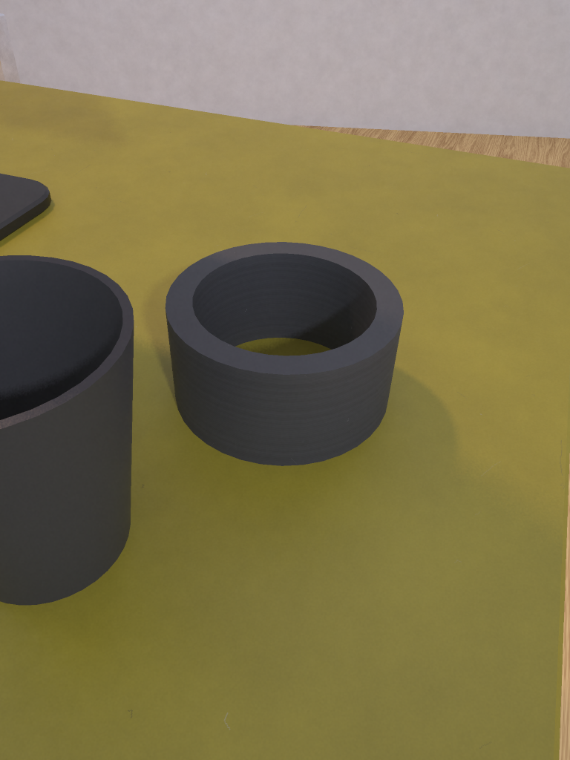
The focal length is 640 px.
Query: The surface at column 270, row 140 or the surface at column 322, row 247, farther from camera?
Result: surface at column 270, row 140
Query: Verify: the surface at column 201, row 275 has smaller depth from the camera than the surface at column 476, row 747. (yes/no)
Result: no
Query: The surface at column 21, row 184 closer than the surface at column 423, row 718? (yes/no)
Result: no
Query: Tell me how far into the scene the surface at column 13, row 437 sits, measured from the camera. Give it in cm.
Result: 14.8
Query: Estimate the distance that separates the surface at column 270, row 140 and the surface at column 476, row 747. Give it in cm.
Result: 47.2
